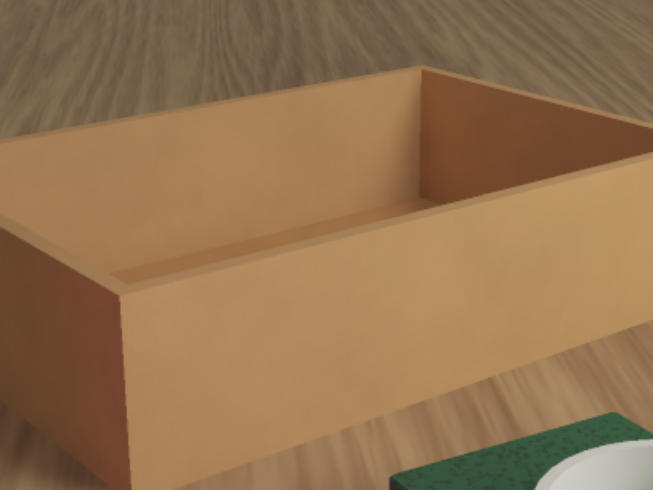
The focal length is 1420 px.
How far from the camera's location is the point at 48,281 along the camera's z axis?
1.624ft

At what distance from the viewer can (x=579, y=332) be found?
1.963ft

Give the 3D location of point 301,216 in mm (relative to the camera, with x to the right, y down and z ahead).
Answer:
(-13, -15, 741)

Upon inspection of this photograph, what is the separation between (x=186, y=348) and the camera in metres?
0.474

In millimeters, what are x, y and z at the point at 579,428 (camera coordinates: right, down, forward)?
(78, 57, 439)

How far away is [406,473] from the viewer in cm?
41.3

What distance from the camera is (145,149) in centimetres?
67.2

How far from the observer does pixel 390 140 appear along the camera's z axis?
765mm

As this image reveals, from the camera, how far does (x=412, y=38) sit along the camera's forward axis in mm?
1226

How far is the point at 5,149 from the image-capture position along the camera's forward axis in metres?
0.629

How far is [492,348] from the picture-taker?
56.7 cm
